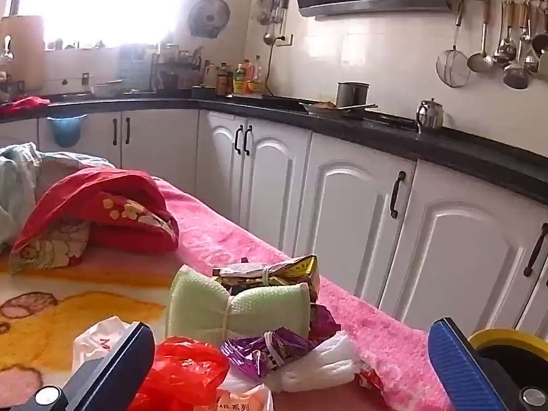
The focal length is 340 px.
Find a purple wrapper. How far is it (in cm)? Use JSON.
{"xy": [255, 357], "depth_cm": 25.7}
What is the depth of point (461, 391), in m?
0.083
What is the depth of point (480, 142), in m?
1.132
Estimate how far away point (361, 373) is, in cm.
29.1
